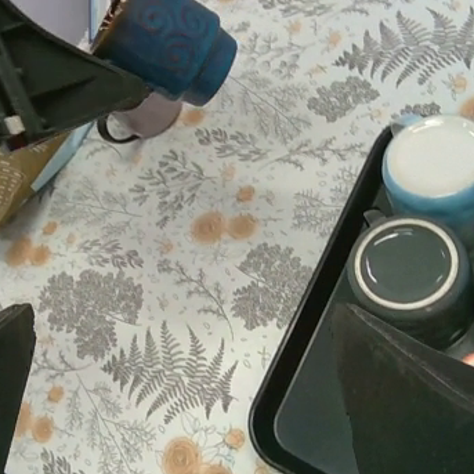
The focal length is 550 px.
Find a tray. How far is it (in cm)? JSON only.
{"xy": [299, 422], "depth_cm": 46.5}
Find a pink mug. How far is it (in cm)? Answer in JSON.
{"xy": [156, 112], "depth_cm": 65.4}
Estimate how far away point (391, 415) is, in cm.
10.7
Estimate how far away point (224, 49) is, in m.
0.346
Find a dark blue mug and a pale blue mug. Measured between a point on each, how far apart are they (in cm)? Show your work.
Dark blue mug: pixel (156, 35), depth ≈ 32.6 cm
Pale blue mug: pixel (442, 156), depth ≈ 40.5 cm
Gap in the image plane ≈ 21.8 cm
Depth gap = 40.5 - 32.6 = 7.9 cm
Total distance = √(gap in the image plane² + depth gap²) = √(21.8² + 7.9²) = 23.2 cm
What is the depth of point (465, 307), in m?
0.391
